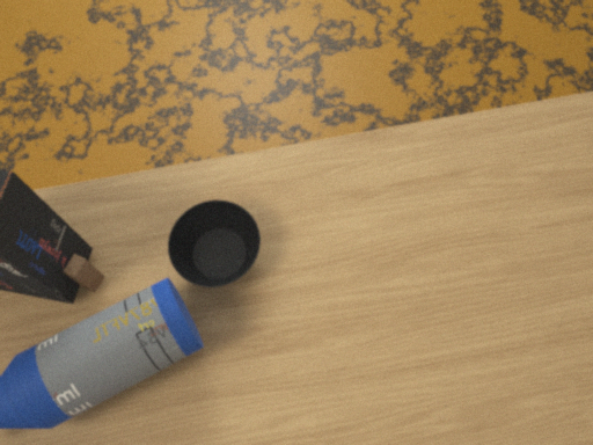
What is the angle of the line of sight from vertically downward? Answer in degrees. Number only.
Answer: 23
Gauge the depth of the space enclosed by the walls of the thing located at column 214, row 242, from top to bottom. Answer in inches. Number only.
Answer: 1.1
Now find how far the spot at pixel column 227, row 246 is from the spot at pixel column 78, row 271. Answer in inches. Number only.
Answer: 5.4
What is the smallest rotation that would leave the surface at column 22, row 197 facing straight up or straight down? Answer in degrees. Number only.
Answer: 90
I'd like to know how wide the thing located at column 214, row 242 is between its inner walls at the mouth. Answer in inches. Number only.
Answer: 3.3
